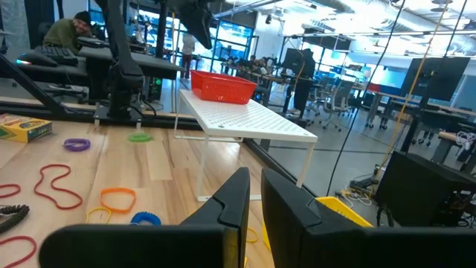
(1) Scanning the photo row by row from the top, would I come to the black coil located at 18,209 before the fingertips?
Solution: no
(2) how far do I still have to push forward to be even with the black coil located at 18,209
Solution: 6.3 inches
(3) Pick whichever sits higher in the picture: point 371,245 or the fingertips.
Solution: the fingertips
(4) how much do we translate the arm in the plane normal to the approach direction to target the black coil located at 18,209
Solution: left 11.5 inches, down 5.6 inches
